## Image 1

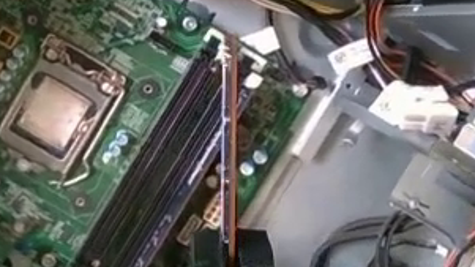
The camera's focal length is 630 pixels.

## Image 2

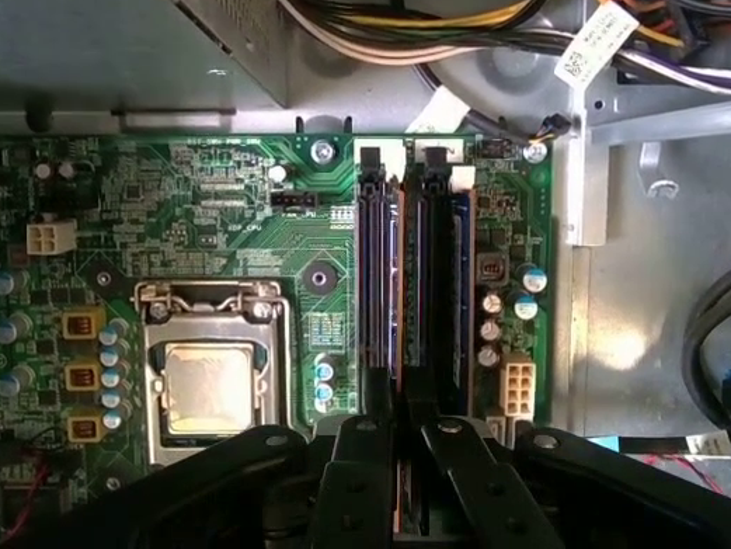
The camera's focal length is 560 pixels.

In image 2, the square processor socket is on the left.
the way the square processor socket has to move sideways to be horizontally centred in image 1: right.
